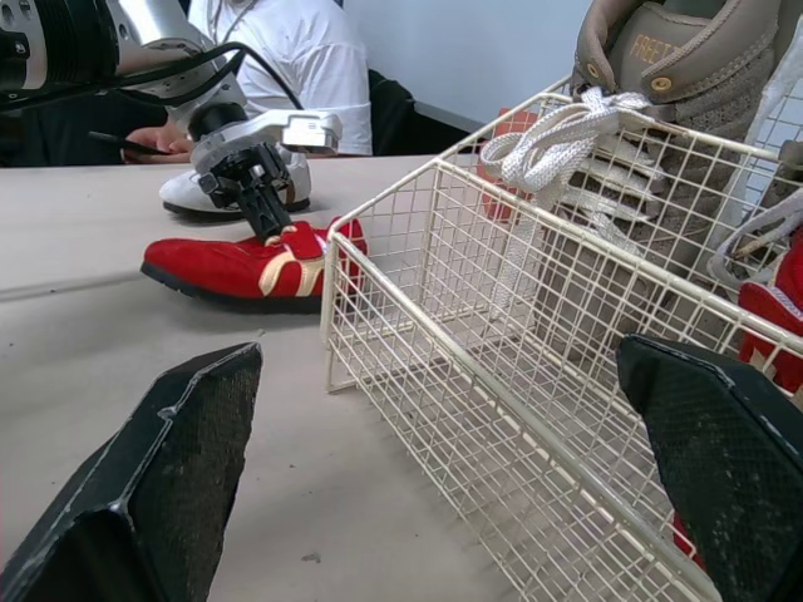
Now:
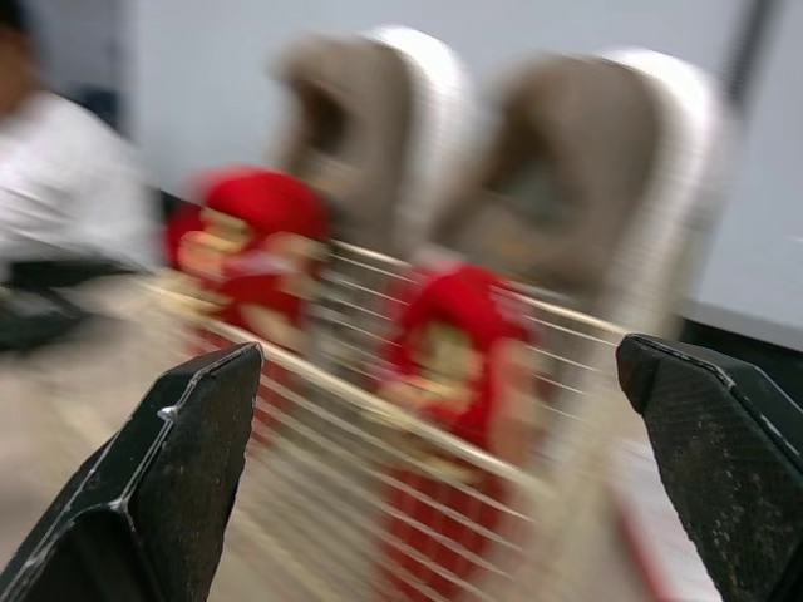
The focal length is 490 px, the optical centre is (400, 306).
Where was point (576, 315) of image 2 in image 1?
out of view
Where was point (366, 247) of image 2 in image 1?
[706, 130]
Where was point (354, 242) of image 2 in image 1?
[687, 124]
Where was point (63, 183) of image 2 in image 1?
[293, 58]
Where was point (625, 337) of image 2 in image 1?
on the gripper
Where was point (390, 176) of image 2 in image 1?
[768, 30]
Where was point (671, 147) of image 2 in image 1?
out of view
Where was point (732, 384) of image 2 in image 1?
on the gripper
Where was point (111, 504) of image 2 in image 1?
on the gripper
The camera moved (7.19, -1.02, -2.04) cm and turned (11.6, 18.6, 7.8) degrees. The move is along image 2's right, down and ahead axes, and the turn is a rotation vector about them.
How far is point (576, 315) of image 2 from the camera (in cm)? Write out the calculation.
Same point in image 1: out of view, so can't triangulate
Depth ≈ 20.2 cm
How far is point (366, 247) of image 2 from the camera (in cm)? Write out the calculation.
Same point in image 1: (706, 130)
Lens distortion: small
Corrected for the turn = (706, 130) rotated by (-11.6, -18.6, -7.8) degrees = (492, 227)
Disparity in x = 492 - 366 = 126 px
Pixels from centre = 492 - 400 = 92 px
Depth = (focal length * move right - pixels from centre * move ahead) / disparity = (490 * 7.19 - 92 * (-2.04)) / 126 = (3523.1 - (-187.68)) / 126 = 3710.78 / 126 = 29.5 cm
